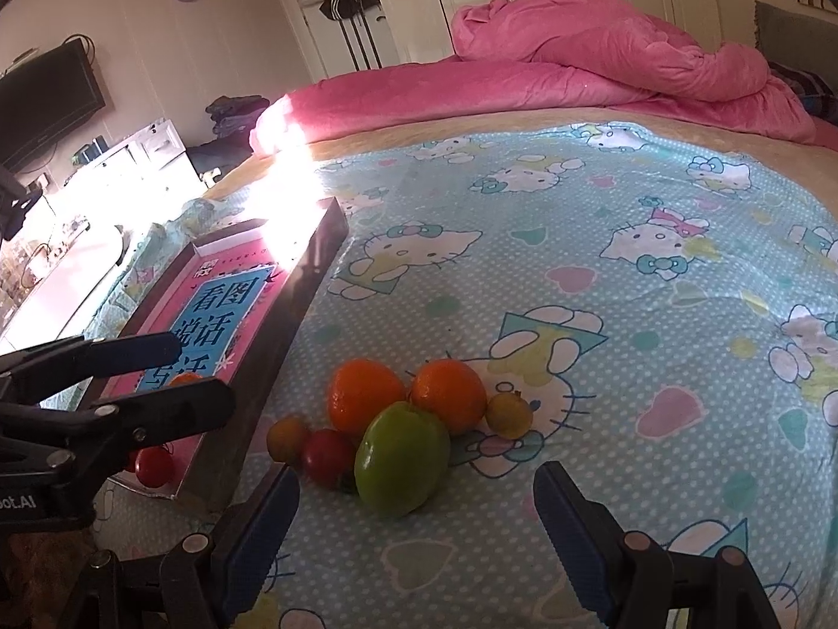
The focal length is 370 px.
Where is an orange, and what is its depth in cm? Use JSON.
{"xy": [447, 388], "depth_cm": 16.9}
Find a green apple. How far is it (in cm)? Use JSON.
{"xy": [401, 467], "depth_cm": 14.5}
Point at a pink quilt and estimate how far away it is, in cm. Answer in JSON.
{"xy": [507, 64], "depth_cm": 56.2}
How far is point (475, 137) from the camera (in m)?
0.447
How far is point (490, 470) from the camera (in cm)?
16.4
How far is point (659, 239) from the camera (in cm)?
23.0
